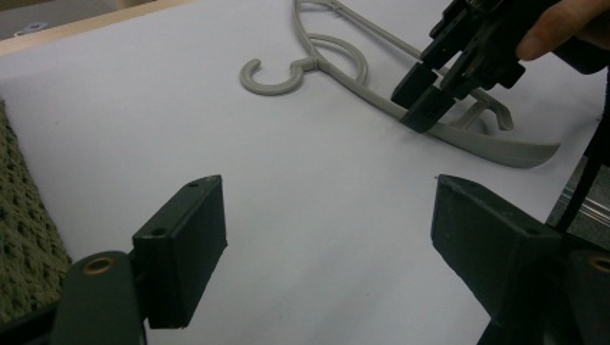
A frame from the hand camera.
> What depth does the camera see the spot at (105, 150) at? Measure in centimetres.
about 24.2 cm
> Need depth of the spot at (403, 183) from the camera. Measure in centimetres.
about 24.0 cm
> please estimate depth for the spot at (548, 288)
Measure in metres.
about 0.065 m
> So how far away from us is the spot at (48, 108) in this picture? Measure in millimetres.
about 270 mm
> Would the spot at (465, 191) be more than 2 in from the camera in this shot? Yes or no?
yes
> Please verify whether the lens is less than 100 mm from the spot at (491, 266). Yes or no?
yes
